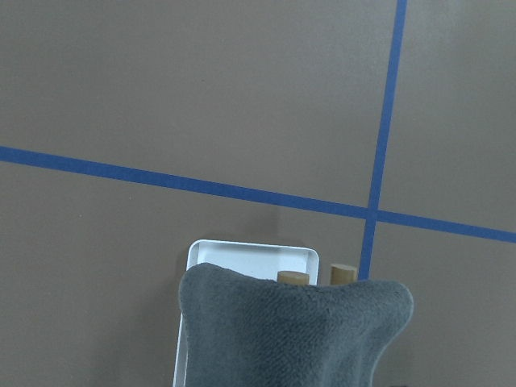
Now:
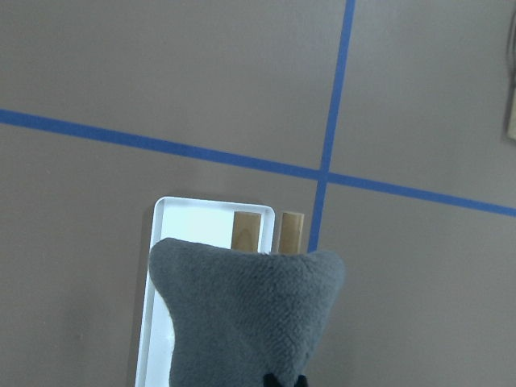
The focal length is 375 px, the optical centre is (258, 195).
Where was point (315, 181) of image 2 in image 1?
[363, 220]
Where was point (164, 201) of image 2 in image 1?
[199, 244]
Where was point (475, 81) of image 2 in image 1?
out of view
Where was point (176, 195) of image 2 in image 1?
[212, 238]
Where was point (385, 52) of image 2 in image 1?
[437, 80]
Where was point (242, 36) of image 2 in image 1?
[282, 69]
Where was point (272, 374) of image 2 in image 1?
moved
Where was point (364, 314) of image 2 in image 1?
[421, 370]
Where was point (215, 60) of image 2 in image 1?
[254, 95]
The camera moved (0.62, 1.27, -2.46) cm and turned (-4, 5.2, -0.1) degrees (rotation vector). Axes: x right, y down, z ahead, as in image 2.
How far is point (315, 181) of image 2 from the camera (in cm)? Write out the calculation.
Same point in image 1: (363, 220)
Lens distortion: small
Corrected for the turn = (363, 220) rotated by (4, -5.2, 0.1) degrees = (327, 194)
Parallax in y = 194 - 181 = 13 px
Pixels from centre = 194 - 195 = -1 px
Depth = (focal length · move down - pixels from centre · move ahead) / parallax = (375 · 1.27 - (-1) · (-2.46)) / 13 = (476.25 - 2.46) / 13 = 473.79 / 13 = 36.4 cm
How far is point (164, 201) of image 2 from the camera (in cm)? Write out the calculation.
Same point in image 1: (199, 244)
Lens distortion: small
Corrected for the turn = (199, 244) rotated by (4, -5.2, 0.1) degrees = (164, 218)
Parallax in y = 218 - 201 = 17 px
Pixels from centre = 218 - 195 = 23 px
Depth = (focal length · move down - pixels from centre · move ahead) / parallax = (375 · 1.27 - 23 · (-2.46)) / 17 = (476.25 - (-56.58)) / 17 = 532.83 / 17 = 31.3 cm
